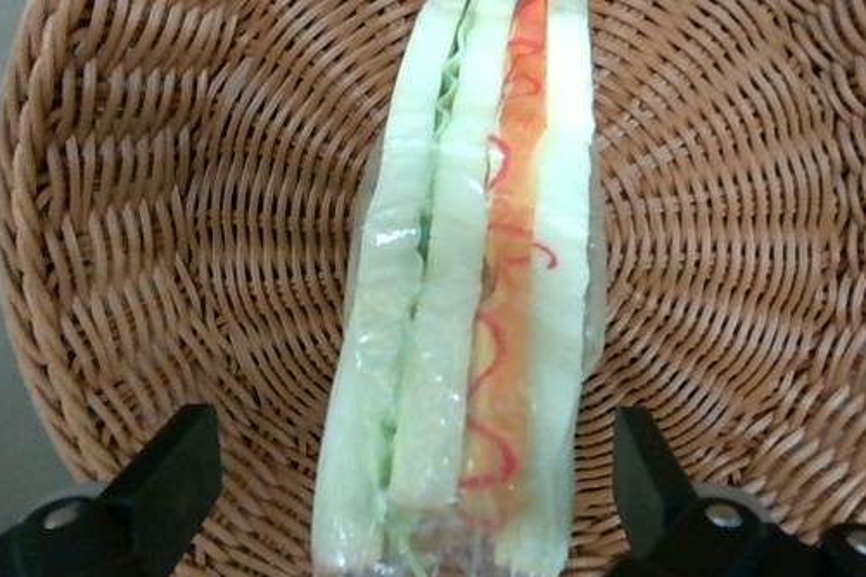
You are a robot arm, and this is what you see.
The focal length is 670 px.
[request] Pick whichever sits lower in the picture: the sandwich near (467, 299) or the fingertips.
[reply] the fingertips
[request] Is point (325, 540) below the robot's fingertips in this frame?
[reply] yes
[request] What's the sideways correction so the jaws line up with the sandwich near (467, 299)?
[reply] right by 1.1 cm
